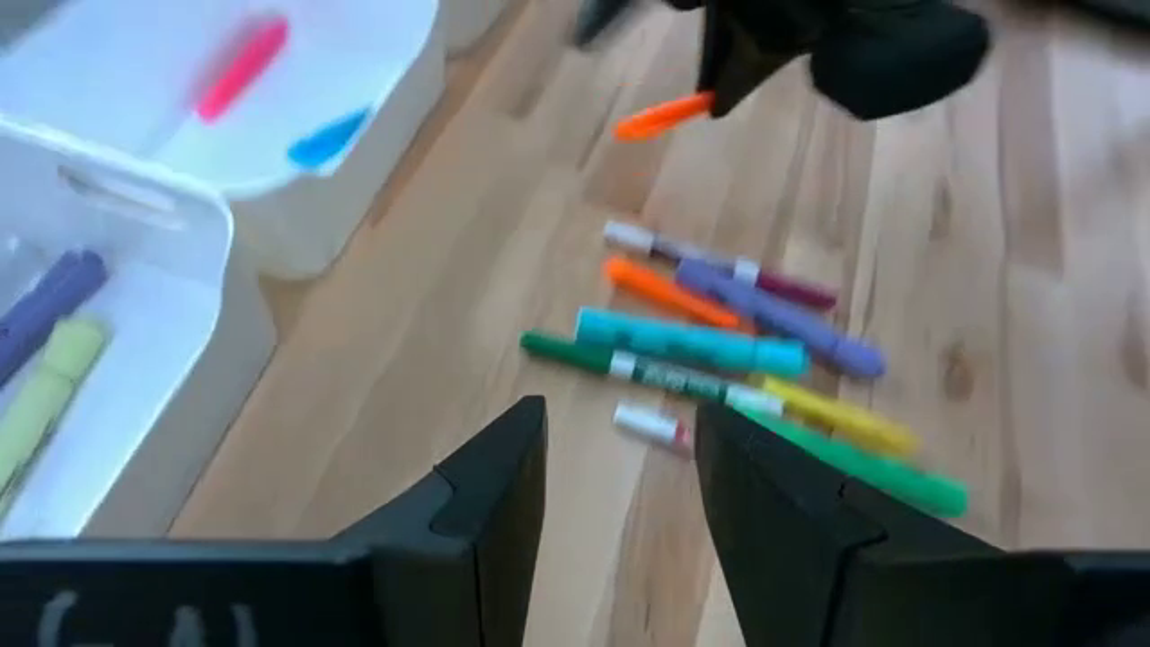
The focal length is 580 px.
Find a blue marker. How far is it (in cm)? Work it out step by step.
Location: (676, 342)
Edge pixels: (578, 325), (807, 363)
Apparent size = sqrt((807 - 578)**2 + (363 - 325)**2) = 232 px
True size ~ 12.0 cm
Distance = focal length * true size / apparent size = 580 * 12.0 / 232 = 30.0 cm
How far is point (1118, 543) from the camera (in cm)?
28.8
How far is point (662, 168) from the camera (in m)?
0.37
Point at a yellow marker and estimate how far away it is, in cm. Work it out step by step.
Location: (868, 430)
Edge pixels: (760, 383), (915, 451)
Apparent size = sqrt((915 - 760)**2 + (451 - 383)**2) = 169 px
True size ~ 8.5 cm
Distance = focal length * true size / apparent size = 580 * 8.5 / 169 = 29.2 cm
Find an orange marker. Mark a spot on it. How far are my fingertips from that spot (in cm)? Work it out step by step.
Where the fingertips would meet: pixel (632, 431), depth ~ 11.0 cm
Orange marker: pixel (629, 275), depth ~ 32.0 cm
Forward = object depth - fingertip depth = 32.0 - 11.0 = 21.0 cm
Right of the fingertips ~ 1.8 cm
Down from the fingertips ~ -4.8 cm
Straight-line distance = sqrt(forward**2 + right**2 + down**2) = sqrt(21.0**2 + 1.8**2 + (-4.8)**2) = 21.6 cm
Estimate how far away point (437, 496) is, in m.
0.07
